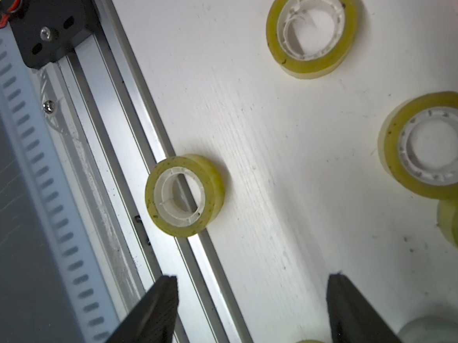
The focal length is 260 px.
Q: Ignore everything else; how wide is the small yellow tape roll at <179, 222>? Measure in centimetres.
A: about 5.1cm
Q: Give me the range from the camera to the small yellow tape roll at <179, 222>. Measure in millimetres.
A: about 167mm
